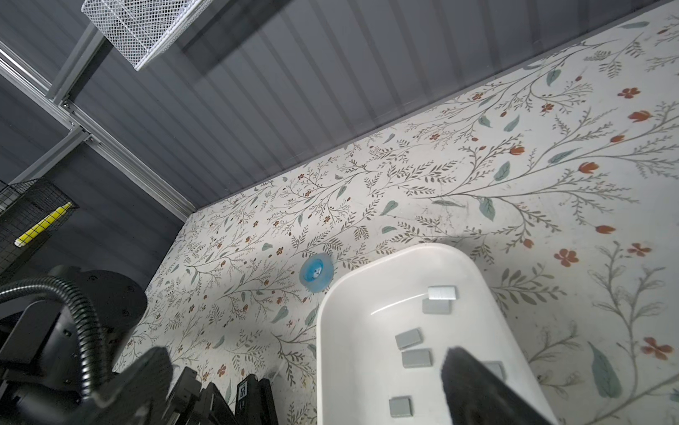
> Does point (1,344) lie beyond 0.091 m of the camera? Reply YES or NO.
YES
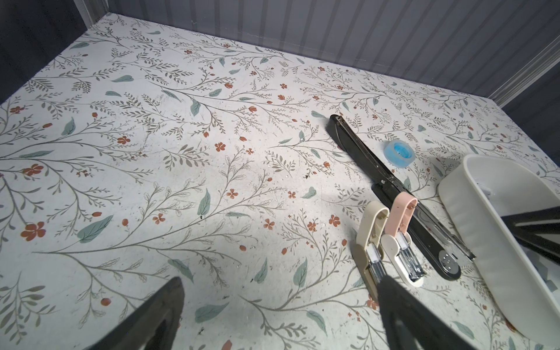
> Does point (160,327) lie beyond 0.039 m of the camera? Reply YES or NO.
YES
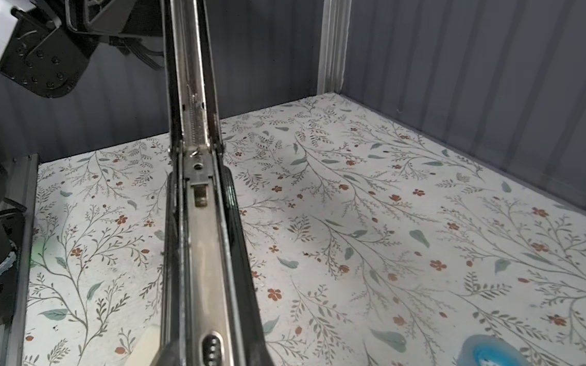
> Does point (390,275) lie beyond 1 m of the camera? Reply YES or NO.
NO
